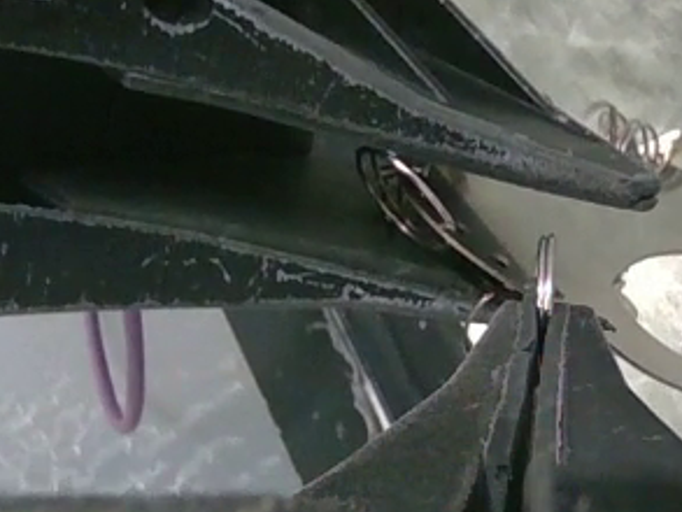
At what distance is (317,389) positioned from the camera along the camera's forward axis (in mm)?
465

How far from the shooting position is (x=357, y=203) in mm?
184

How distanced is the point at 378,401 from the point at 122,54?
30.6 cm

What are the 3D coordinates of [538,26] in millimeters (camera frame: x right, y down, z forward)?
(81, -94, 405)

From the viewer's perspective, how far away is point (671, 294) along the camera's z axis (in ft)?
1.18

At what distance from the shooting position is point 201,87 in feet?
0.52

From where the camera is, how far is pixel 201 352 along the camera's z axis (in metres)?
0.52

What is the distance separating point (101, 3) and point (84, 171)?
33 mm

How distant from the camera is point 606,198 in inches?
6.38

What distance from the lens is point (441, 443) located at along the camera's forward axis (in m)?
0.09

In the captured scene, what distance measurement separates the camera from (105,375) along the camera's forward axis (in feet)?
1.84

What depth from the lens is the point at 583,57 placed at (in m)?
0.39

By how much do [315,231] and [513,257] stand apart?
0.109ft

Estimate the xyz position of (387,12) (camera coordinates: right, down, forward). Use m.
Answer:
(0.009, -0.047, 0.199)

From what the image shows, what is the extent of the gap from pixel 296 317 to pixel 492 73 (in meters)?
0.30

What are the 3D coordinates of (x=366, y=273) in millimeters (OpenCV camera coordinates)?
(5, 3, 170)
